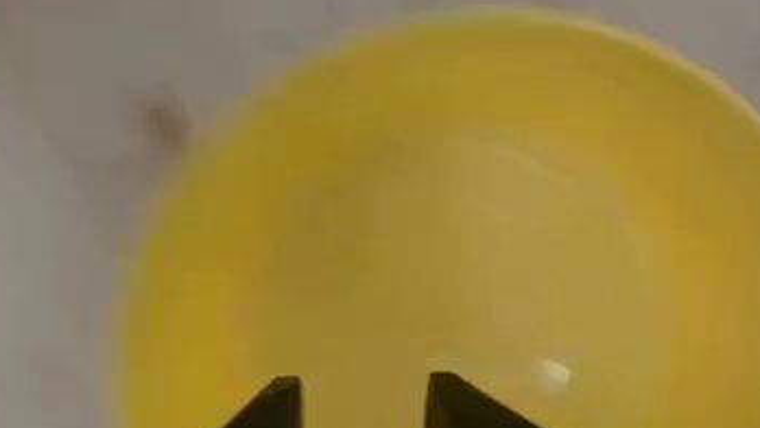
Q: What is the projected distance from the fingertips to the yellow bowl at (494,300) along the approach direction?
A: about 4.6 cm
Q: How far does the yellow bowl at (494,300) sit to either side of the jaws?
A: right: 3.4 cm
